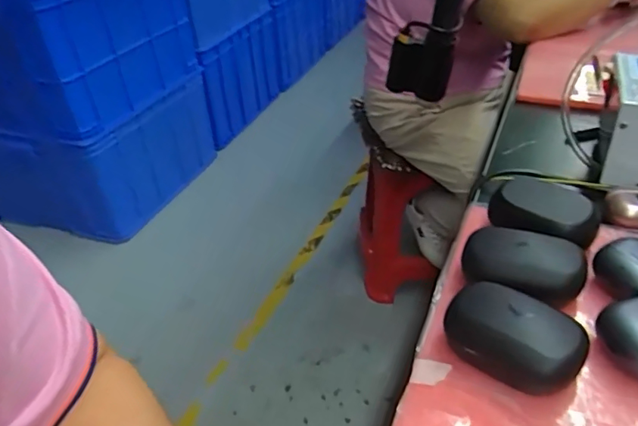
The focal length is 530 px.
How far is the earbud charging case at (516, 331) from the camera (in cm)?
33.0
